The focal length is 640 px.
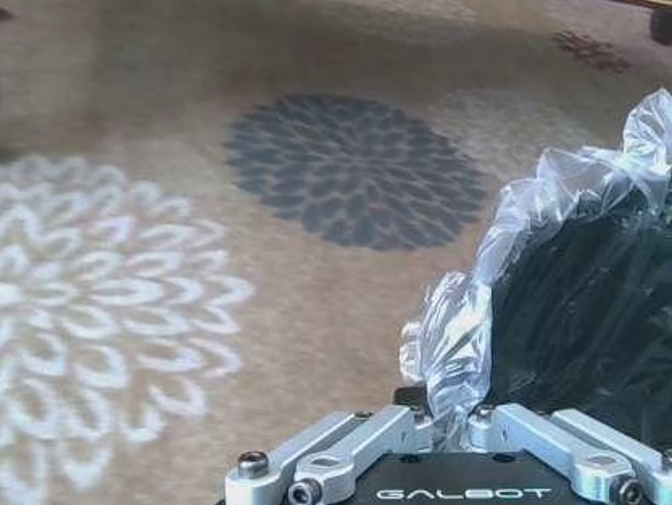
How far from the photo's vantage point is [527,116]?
3.729 feet

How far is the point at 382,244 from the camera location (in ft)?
2.594

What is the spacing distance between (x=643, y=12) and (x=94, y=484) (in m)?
1.962

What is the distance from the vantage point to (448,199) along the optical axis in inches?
35.08

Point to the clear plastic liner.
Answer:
(650, 179)

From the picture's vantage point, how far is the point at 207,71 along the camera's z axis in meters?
1.012

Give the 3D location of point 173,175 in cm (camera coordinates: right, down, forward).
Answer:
(-19.8, -9.5, 81.0)

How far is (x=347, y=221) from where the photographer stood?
0.810 m

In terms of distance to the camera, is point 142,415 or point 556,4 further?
point 556,4

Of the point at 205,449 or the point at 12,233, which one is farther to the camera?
the point at 12,233

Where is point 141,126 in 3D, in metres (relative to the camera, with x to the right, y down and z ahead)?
(-0.254, -0.166, 0.872)

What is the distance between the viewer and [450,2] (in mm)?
1500

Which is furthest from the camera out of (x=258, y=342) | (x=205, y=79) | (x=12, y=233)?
(x=205, y=79)

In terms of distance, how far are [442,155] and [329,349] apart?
44.1 cm

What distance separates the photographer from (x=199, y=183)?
2.646 feet

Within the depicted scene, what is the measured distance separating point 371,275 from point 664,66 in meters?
1.203

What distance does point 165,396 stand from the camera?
0.579 meters

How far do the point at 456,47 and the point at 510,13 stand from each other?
1.113 ft
